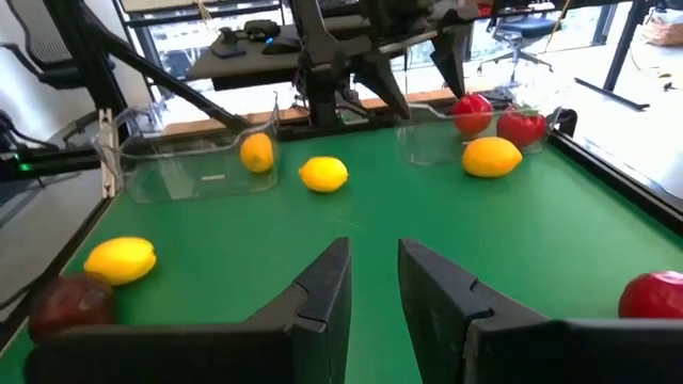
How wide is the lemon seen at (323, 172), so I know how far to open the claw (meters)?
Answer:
0.07 meters
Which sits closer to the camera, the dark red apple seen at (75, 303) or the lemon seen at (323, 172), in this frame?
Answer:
the dark red apple
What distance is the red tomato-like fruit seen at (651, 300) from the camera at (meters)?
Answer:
0.26 meters
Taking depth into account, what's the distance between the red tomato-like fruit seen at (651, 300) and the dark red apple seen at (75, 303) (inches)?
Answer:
19 inches
